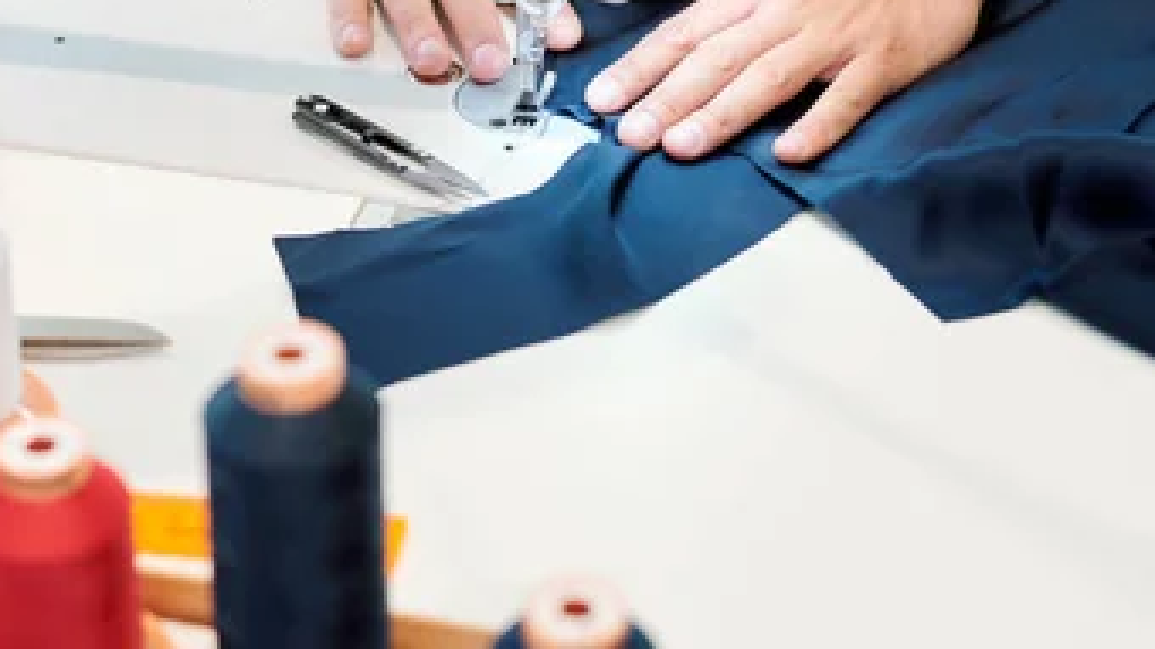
Let me know the depth of the black scissors @ (385, 151). Give it in centimeters. Return JSON.
=> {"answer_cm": 144}
